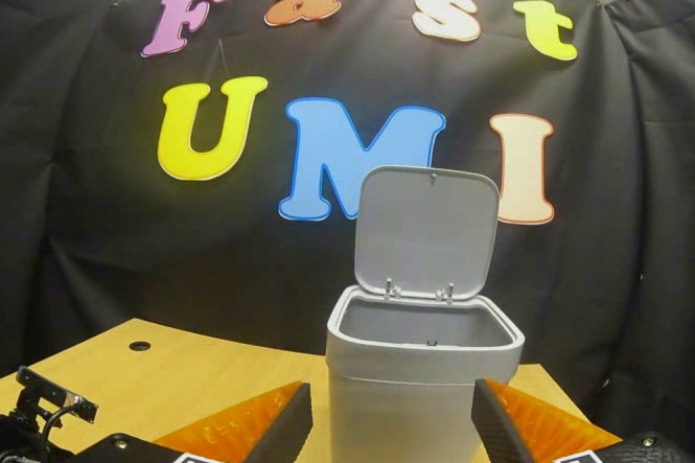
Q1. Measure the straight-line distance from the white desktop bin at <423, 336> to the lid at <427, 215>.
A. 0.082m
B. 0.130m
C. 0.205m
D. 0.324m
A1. C.

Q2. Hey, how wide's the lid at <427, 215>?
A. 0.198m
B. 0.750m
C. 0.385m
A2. A.

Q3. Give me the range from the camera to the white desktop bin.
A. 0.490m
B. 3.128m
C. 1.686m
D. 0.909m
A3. A.

